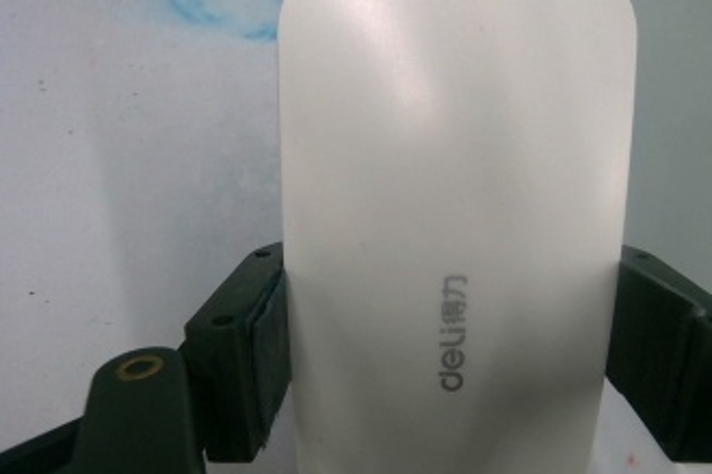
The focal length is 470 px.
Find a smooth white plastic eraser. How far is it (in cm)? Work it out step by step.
Location: (455, 100)
Edge pixels: (286, 259), (617, 259)
Apparent size = 617 − 286 = 331 px
Actual size ≈ 6.0 cm
Distance = focal length × actual size ÷ apparent size = 470 × 6.0 ÷ 331 = 8.5 cm
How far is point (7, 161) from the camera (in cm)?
13.5
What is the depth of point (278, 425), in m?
0.127
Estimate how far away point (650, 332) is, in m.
0.080
